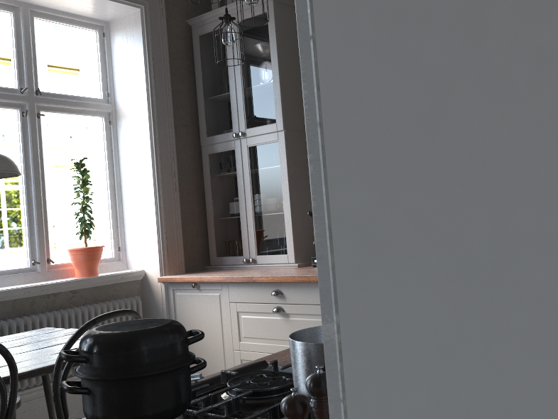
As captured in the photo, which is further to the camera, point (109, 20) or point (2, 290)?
point (109, 20)

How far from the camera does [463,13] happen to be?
350 mm

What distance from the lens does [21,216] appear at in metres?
7.85

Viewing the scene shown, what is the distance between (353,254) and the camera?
40 centimetres

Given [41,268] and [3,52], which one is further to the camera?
[3,52]

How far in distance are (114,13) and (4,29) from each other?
4.12 meters

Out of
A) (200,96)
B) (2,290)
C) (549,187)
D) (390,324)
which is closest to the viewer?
(549,187)

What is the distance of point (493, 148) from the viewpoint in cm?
34

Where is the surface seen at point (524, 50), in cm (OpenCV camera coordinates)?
(13, -8, 33)

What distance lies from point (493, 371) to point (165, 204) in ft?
13.9

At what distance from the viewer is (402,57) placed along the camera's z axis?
37 cm

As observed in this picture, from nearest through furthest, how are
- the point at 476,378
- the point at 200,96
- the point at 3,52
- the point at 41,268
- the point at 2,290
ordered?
the point at 476,378
the point at 2,290
the point at 41,268
the point at 200,96
the point at 3,52

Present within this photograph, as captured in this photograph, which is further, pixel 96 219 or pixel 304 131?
pixel 96 219

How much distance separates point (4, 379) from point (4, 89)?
2.48 m

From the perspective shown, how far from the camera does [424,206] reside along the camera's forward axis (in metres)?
0.37

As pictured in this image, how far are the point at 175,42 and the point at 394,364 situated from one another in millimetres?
4607

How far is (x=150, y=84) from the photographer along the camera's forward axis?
4.45 m

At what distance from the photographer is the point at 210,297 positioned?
4.12 metres

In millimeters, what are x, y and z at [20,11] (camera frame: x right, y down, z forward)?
(-1713, -1313, 4139)

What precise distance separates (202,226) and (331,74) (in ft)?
14.5

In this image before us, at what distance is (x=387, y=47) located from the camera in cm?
38

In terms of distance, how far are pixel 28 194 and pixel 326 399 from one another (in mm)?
3852

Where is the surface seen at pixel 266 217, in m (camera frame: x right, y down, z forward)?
(-0.09, 0.06, 4.39)
